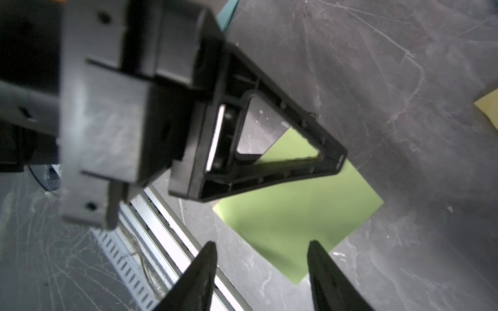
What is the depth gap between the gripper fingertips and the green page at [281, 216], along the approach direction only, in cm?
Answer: 1.5
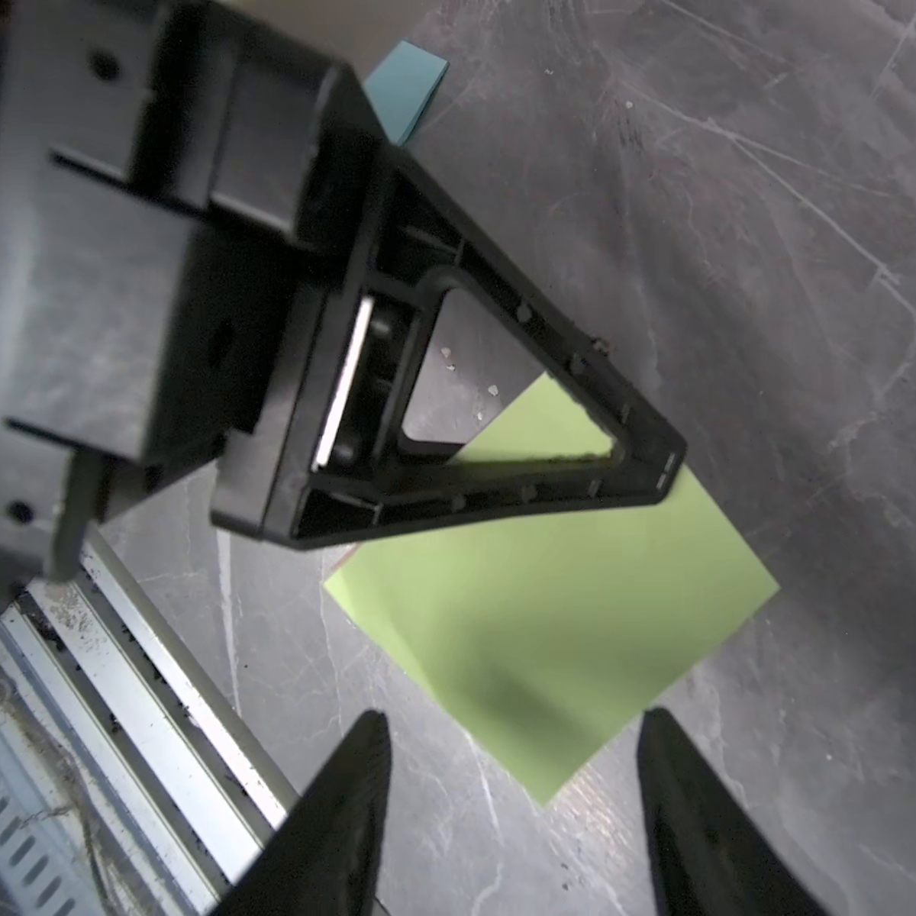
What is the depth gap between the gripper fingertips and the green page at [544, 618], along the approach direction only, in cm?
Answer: 2.6
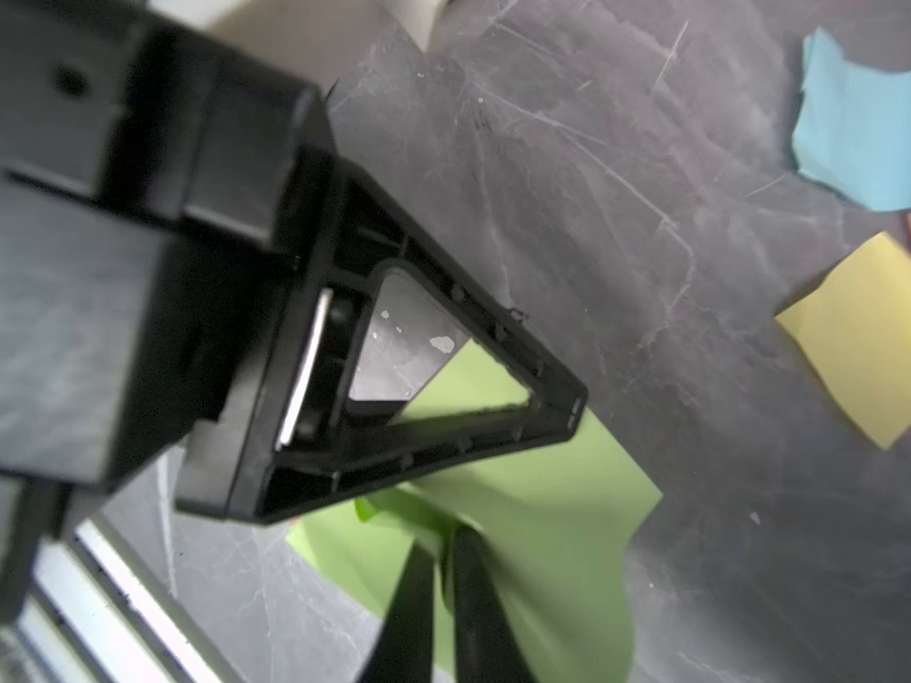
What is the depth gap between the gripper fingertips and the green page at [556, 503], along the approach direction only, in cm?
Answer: 1.1
